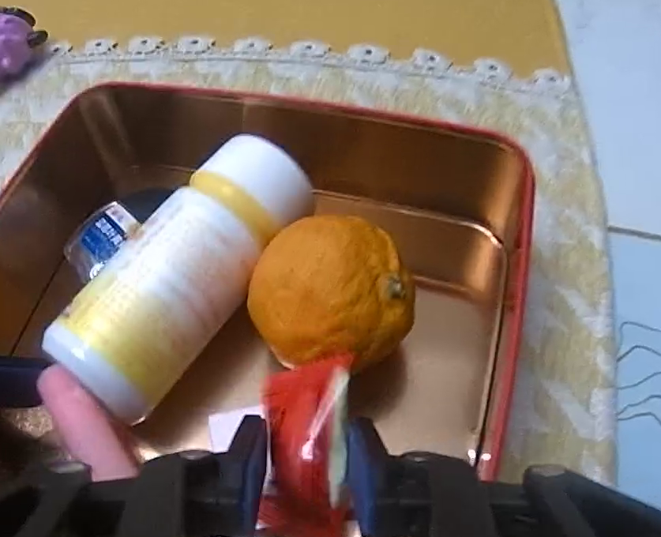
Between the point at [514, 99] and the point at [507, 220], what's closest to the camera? the point at [507, 220]
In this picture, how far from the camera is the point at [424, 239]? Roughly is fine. 24 centimeters
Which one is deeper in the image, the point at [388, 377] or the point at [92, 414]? the point at [388, 377]
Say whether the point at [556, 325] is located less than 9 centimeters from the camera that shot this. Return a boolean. false
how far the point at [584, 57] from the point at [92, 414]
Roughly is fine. 33 centimeters
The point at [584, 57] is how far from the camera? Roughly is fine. 32 centimeters
